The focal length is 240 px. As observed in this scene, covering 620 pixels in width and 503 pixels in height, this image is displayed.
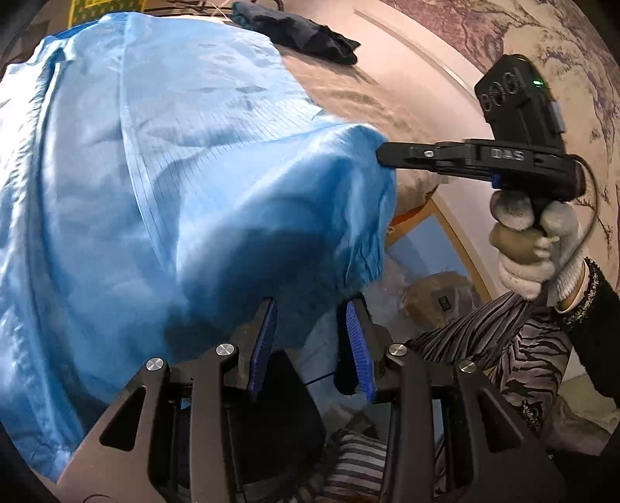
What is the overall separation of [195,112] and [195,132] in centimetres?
3.3

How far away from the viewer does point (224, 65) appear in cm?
23.0

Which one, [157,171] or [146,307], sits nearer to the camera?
[146,307]

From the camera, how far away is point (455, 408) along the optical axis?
0.168 ft

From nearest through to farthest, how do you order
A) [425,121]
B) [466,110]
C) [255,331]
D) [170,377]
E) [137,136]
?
[170,377] < [255,331] < [137,136] < [466,110] < [425,121]

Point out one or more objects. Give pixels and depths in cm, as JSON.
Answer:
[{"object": "blue garment", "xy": [162, 185], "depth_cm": 12.7}]

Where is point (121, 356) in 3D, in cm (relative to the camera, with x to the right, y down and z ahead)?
(-9.7, 5.7, 8.3)

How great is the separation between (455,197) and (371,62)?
0.81 metres

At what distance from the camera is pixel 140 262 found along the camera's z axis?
0.11 meters

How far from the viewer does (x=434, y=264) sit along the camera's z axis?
0.82 metres

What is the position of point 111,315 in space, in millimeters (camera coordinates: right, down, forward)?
(-103, 37, 87)

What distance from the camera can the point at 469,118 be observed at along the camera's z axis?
75.9 centimetres

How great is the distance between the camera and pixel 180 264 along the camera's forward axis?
0.11 m

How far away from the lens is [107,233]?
0.329 feet

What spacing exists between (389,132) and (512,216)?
0.27m

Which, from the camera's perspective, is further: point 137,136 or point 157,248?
point 137,136

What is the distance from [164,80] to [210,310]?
0.811ft

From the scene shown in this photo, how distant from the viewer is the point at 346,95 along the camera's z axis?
34.0cm
